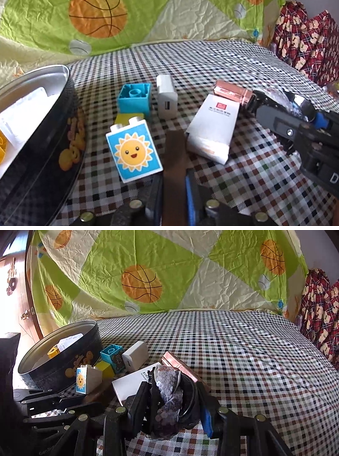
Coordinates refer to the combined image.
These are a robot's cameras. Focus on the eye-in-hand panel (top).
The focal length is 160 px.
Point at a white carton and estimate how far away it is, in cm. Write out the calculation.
Pixel: (212, 127)
Edges: (190, 122), (232, 133)
Apparent size = sqrt((232 - 190)**2 + (133 - 122)**2) = 43 px
True size ~ 4.1 cm
Depth = focal length * true size / apparent size = 160 * 4.1 / 43 = 15.3 cm
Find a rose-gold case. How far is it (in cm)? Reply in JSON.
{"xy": [233, 92], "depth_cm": 17.7}
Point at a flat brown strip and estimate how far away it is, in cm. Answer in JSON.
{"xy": [174, 153], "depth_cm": 12.6}
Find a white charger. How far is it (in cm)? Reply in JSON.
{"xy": [167, 100], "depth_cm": 17.5}
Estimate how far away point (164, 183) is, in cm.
10.6
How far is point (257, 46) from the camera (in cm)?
49.1
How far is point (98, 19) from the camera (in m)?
0.302
